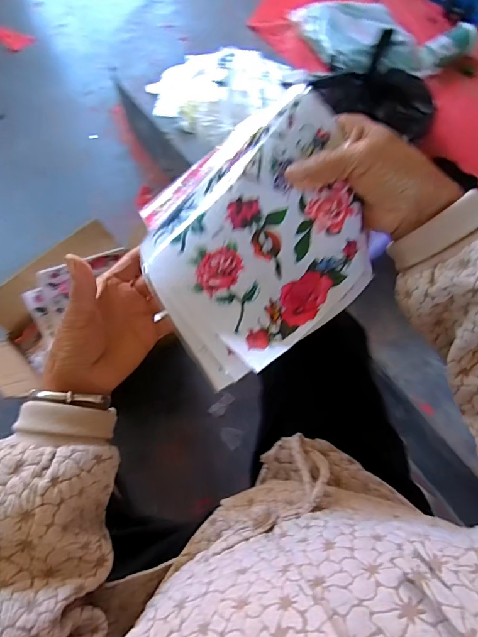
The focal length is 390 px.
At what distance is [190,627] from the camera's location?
20.1 cm

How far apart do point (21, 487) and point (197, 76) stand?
1108mm

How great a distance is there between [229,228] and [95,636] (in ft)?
0.966

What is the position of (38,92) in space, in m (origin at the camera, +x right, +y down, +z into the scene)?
(-0.700, -0.789, 1.358)

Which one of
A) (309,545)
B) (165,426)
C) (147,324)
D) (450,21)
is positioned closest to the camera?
(309,545)

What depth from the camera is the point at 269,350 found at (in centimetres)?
28.2

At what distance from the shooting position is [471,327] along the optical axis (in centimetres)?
26.9

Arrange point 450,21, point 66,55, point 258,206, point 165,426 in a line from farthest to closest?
point 66,55 > point 450,21 > point 165,426 > point 258,206

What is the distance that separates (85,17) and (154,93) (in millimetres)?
811

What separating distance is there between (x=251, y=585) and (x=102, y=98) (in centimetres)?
147.6

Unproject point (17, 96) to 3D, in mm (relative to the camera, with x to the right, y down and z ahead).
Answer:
(-772, -774, 1357)

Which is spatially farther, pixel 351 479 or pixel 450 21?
pixel 450 21

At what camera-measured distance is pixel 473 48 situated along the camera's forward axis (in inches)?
40.29

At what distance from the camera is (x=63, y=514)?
253 mm

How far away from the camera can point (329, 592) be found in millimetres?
189

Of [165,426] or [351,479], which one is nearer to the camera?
[351,479]

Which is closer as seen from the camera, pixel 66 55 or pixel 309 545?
pixel 309 545

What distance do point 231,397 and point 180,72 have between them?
88.6cm

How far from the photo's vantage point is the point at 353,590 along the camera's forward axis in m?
0.187

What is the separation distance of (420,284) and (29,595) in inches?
12.98

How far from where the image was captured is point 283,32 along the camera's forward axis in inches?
45.79

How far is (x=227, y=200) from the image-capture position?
29.0 centimetres

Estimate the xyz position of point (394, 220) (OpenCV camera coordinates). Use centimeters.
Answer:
(11.5, -7.3, 28.7)
